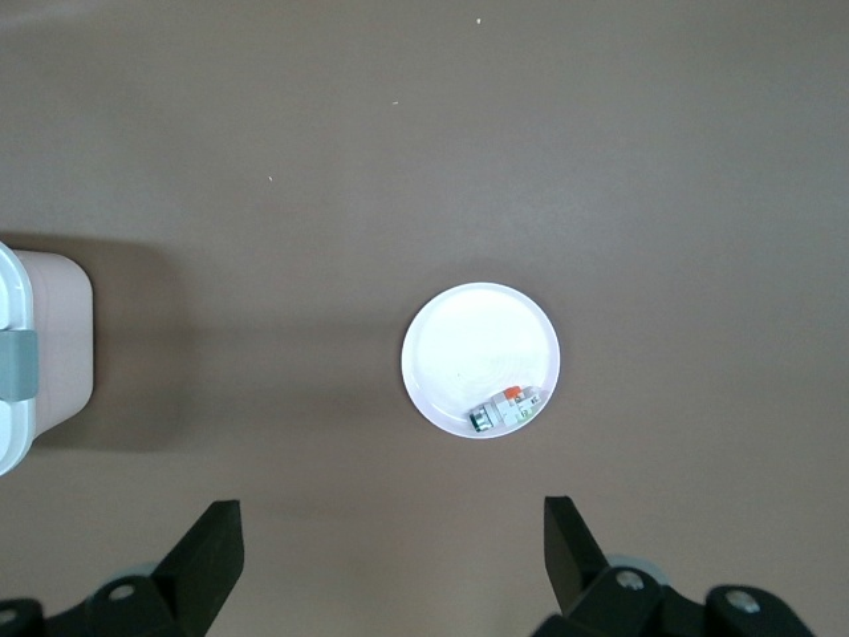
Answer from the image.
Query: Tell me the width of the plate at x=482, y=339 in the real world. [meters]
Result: roughly 0.185 meters
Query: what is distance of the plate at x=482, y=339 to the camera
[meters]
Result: roughly 0.609 meters
